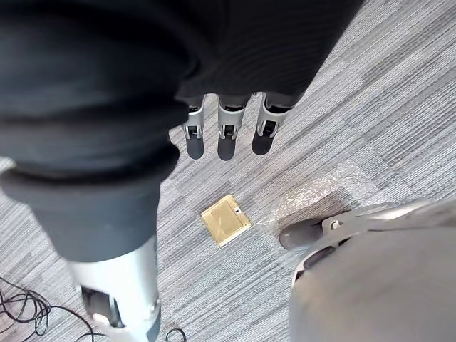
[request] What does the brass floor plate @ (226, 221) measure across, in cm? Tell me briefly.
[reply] The real width of the brass floor plate @ (226, 221) is roughly 10.9 centimeters.
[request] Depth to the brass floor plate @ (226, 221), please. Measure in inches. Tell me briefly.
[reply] The distance from the camera to the brass floor plate @ (226, 221) is 24.1 inches.
